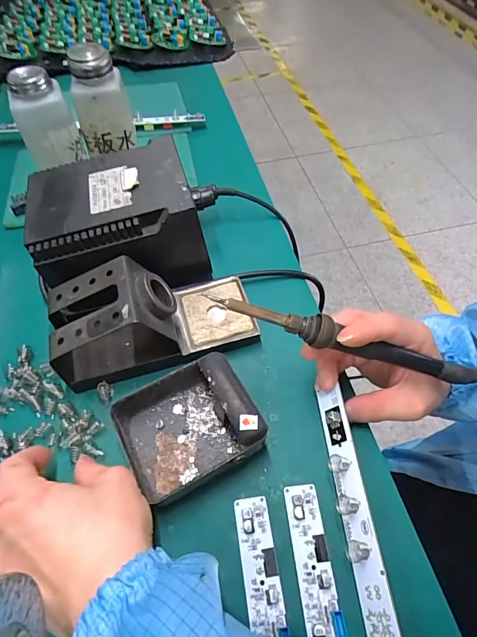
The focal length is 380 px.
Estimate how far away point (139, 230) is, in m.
0.312
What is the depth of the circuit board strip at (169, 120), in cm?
53.7
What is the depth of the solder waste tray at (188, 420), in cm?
27.8
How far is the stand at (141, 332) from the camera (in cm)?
31.3
